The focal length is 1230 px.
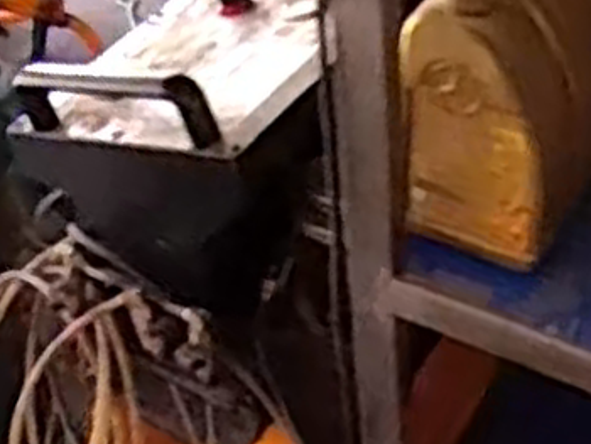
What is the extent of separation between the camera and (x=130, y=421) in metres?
1.149

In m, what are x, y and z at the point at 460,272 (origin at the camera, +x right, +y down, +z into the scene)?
(0.120, 0.037, 0.904)

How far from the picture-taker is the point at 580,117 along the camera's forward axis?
2.931 feet

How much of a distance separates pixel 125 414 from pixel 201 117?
334 millimetres

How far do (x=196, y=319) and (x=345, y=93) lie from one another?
1.097ft

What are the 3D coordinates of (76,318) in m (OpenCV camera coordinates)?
(-0.200, 0.088, 1.135)

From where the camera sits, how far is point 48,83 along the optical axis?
3.683 feet

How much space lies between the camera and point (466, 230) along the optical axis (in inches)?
34.83

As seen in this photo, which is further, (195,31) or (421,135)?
(195,31)

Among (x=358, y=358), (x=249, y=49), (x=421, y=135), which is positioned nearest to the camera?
(x=421, y=135)

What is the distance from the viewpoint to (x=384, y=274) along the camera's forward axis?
36.16 inches

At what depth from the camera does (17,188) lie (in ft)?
4.610

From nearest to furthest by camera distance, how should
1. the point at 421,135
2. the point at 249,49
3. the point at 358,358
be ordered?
the point at 421,135, the point at 358,358, the point at 249,49

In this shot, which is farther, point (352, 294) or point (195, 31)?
point (195, 31)

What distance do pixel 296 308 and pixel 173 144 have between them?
0.222 meters

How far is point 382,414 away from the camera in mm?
1021

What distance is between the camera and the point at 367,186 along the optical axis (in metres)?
0.869

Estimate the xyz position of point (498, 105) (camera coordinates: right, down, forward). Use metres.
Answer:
(0.136, -0.078, 0.820)

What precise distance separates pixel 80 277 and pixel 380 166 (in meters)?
0.388

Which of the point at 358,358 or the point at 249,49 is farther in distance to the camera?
the point at 249,49

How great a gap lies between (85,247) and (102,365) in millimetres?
110

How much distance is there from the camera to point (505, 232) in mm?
877
